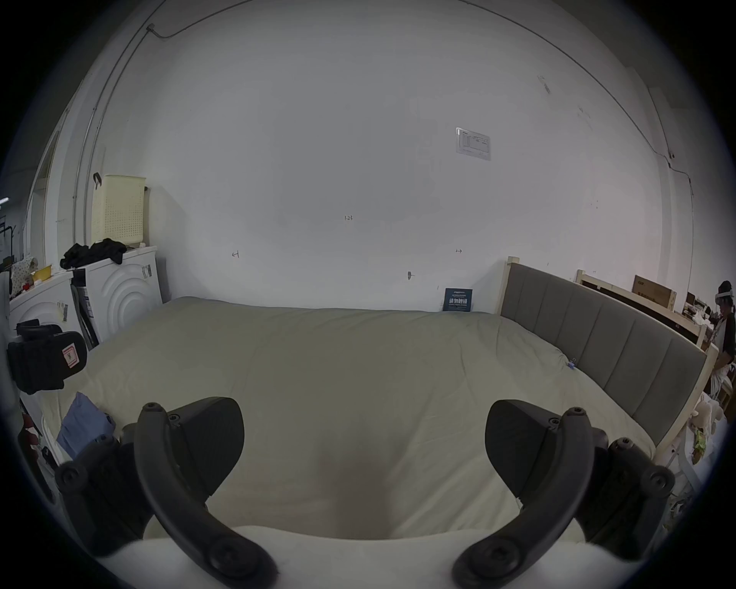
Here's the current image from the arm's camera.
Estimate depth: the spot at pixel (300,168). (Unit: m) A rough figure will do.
approximately 0.97 m
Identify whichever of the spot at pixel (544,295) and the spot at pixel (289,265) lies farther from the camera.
the spot at pixel (289,265)
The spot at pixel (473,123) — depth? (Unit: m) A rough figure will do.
approximately 0.90 m
